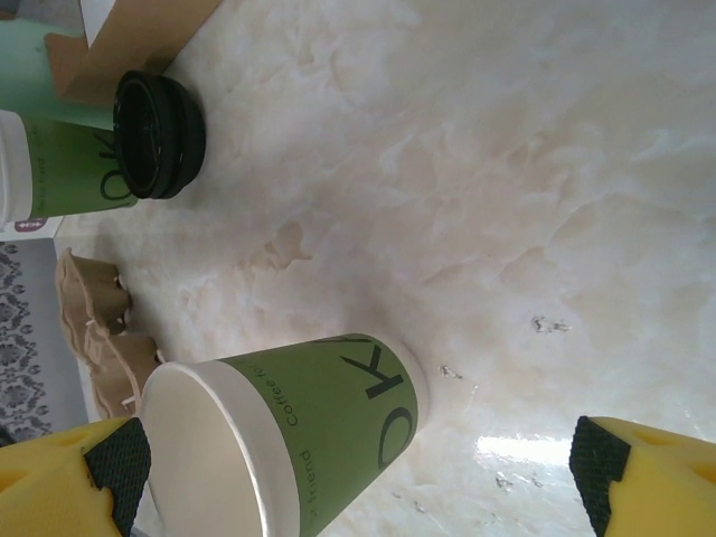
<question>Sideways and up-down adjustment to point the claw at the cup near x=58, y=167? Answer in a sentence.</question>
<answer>22.1 cm to the left and 0.3 cm up should do it.</answer>
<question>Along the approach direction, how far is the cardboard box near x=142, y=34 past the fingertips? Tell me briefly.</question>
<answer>Around 27.3 cm forward.</answer>
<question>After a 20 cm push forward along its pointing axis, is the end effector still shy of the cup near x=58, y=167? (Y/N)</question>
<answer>Y</answer>
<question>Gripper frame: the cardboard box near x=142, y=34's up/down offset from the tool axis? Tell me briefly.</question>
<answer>9.0 cm up.</answer>
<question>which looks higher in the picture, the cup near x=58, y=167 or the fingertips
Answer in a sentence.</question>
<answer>The cup near x=58, y=167 is higher in the picture.</answer>
